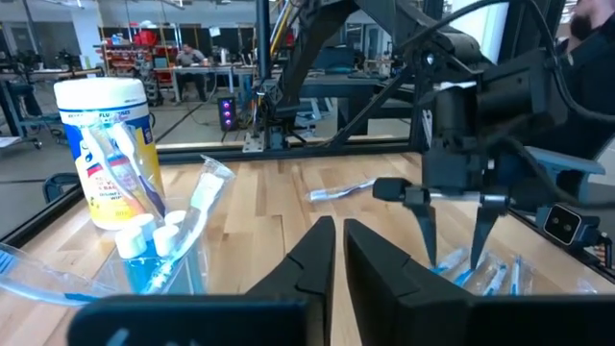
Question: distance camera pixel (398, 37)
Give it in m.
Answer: About 0.404 m.

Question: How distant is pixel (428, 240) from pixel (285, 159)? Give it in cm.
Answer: About 45.6 cm.

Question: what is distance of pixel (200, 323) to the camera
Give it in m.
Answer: About 0.036 m.

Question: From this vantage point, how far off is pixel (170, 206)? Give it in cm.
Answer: About 53.9 cm.

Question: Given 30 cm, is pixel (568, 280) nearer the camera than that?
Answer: No.

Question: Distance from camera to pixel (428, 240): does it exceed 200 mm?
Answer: Yes.

